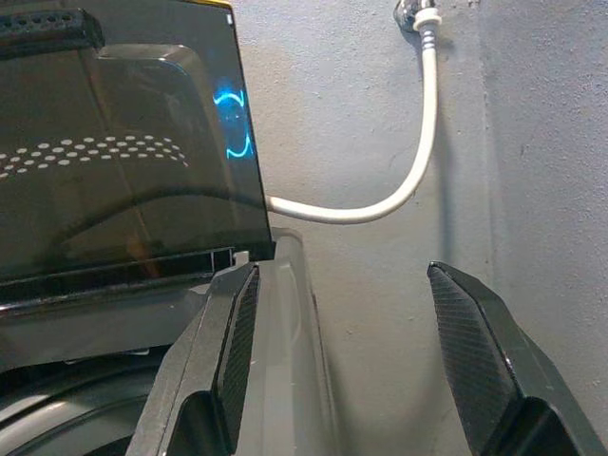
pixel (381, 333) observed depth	639 millimeters.
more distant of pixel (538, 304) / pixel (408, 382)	Pixel (408, 382).
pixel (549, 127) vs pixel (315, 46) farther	Pixel (315, 46).
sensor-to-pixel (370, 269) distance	616 millimeters.
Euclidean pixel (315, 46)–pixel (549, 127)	326 millimeters.
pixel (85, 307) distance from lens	416 millimeters.
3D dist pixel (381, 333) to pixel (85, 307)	438 millimeters.
